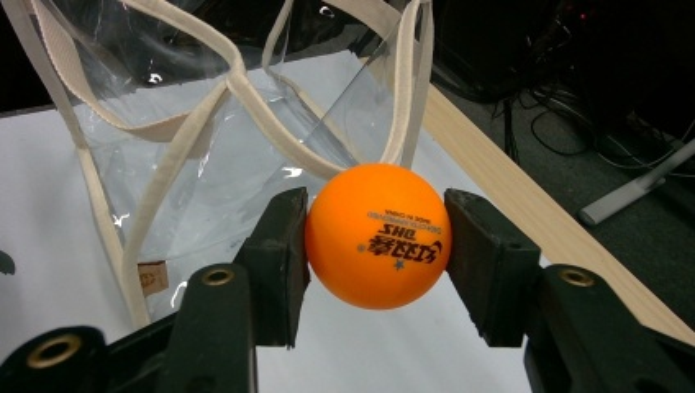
far object the orange ball @ x=377, y=236 vs the spot at x=235, y=194 ... the spot at x=235, y=194
farther from lens, the spot at x=692, y=189 or the spot at x=66, y=248 ... the spot at x=692, y=189
lens-to-spot at x=469, y=56 distance ... 152.5 cm
depth reading for the spot at x=215, y=205 ... 33.6 cm
estimated depth of the spot at x=82, y=213 ... 31.1 cm
